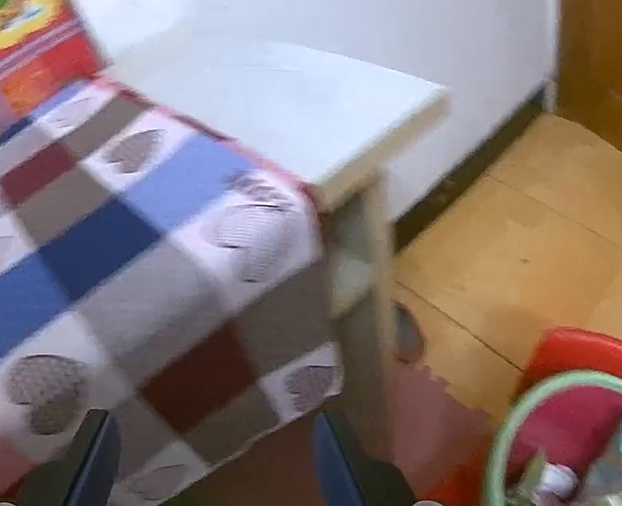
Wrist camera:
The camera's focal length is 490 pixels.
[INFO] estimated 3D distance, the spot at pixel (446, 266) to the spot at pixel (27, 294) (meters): 0.997
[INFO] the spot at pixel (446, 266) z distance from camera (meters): 1.125
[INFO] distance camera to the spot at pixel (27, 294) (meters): 0.260
